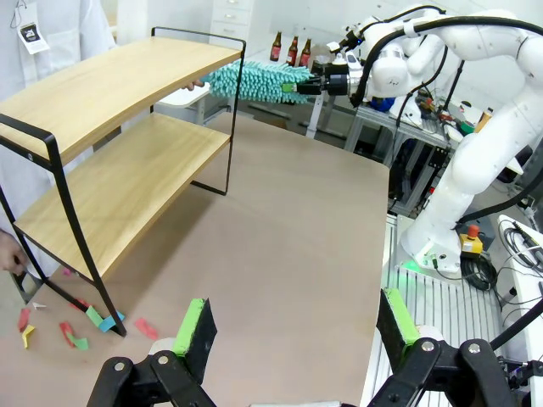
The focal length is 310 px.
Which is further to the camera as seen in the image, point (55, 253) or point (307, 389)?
point (307, 389)

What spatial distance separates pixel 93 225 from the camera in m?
0.385

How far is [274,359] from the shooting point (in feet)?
1.500

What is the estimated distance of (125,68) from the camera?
36.2 centimetres

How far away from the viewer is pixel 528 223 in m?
2.465

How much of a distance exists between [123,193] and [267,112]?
2879mm

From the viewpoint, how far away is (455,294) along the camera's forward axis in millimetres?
794

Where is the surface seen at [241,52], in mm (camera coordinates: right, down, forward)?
(-60, -272, 489)

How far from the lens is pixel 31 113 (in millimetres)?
252

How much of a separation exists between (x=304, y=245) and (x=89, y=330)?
0.455 m

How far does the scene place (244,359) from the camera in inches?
17.63

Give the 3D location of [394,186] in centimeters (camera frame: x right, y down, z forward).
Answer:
(90.2, -16.8, 222.9)

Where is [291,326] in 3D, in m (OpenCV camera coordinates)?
(0.027, 0.204, 0.506)

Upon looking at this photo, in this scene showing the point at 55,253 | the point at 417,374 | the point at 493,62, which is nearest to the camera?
the point at 417,374

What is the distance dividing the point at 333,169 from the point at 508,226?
721mm

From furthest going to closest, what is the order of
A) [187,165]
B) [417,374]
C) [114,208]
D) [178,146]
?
[178,146]
[187,165]
[114,208]
[417,374]

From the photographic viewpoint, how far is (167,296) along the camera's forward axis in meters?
0.505

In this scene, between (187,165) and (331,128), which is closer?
(187,165)

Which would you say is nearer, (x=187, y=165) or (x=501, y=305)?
(x=187, y=165)

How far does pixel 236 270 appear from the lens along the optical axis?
0.575 m

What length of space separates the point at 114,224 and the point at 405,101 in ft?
5.770

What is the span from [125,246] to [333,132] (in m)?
2.991

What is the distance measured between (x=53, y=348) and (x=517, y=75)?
14.569 ft
